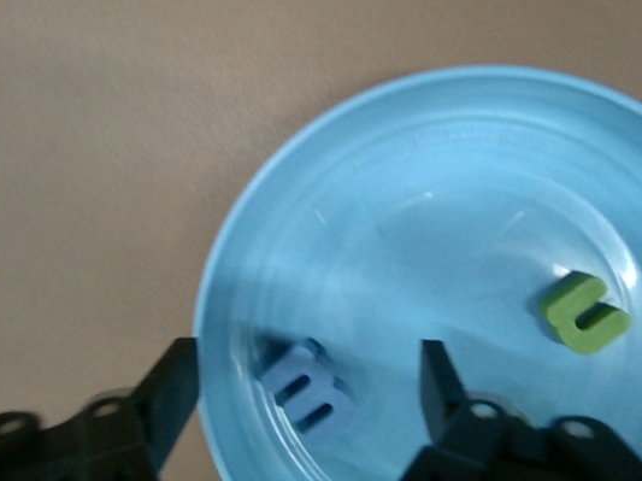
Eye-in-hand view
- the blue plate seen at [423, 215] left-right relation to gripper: right
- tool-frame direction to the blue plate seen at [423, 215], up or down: up
